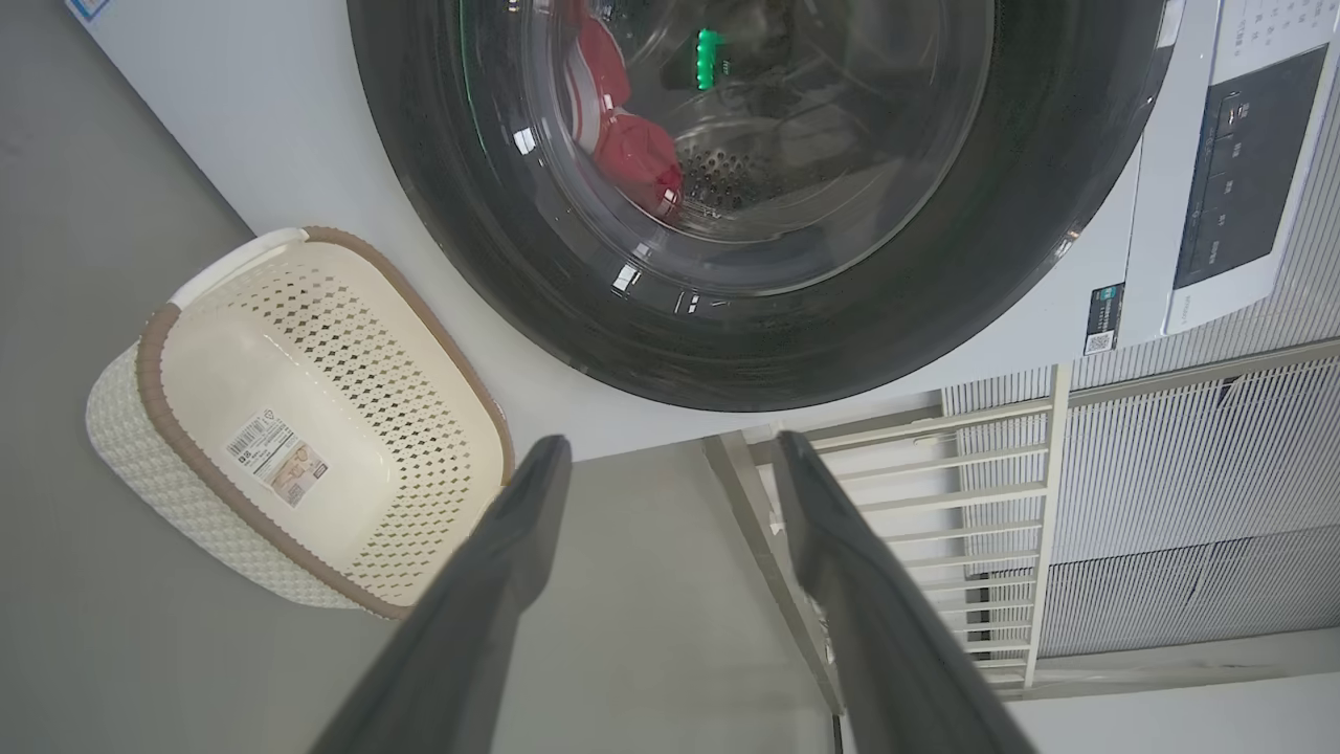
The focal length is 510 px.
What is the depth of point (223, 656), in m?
0.388
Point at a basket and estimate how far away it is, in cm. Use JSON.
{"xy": [295, 420], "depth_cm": 48.6}
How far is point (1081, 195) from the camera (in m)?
0.308
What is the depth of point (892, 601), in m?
0.066
